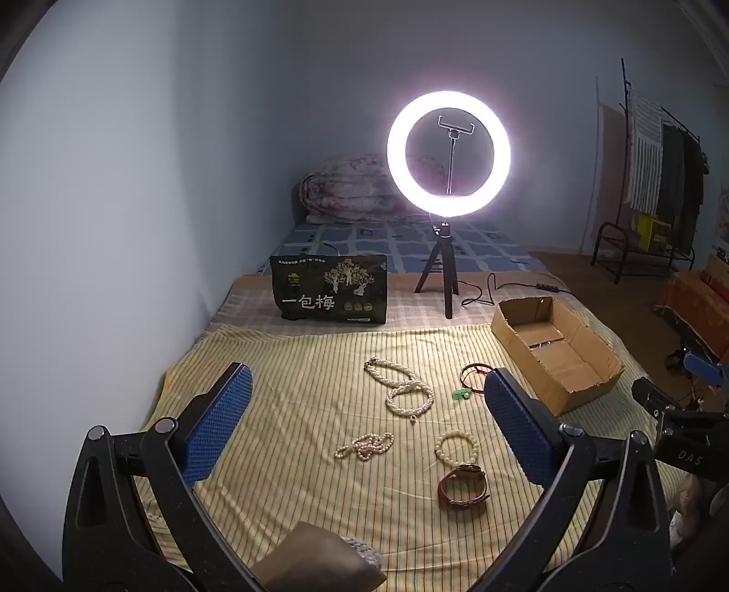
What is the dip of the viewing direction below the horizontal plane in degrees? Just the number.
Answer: 31
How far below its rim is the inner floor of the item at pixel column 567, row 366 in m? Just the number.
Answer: 0.057
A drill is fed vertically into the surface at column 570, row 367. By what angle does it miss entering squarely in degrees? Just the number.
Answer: 5
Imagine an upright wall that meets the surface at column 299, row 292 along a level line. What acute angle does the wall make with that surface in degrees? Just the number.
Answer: 12
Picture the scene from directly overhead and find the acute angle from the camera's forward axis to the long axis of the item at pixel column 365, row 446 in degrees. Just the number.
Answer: 65
